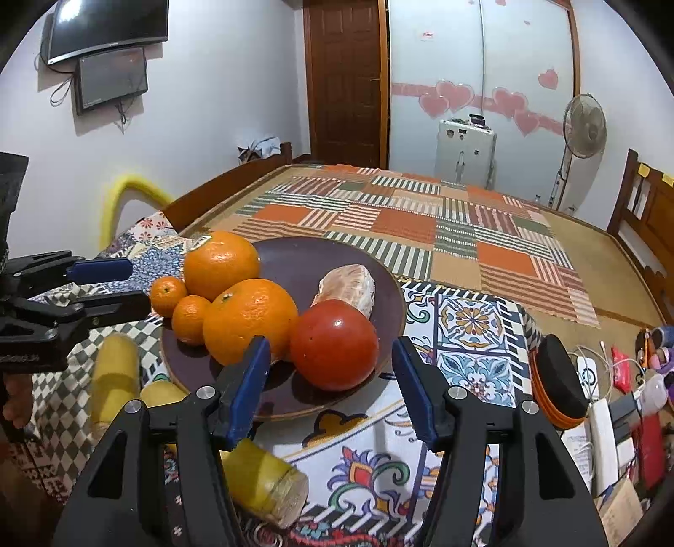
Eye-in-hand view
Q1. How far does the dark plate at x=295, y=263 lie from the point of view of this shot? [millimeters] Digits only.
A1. 257

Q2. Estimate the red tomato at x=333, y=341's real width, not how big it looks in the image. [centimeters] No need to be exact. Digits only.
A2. 5

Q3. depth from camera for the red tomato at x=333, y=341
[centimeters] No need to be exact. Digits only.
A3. 12

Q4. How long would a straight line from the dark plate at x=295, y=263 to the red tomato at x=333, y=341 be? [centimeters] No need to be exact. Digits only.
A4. 15

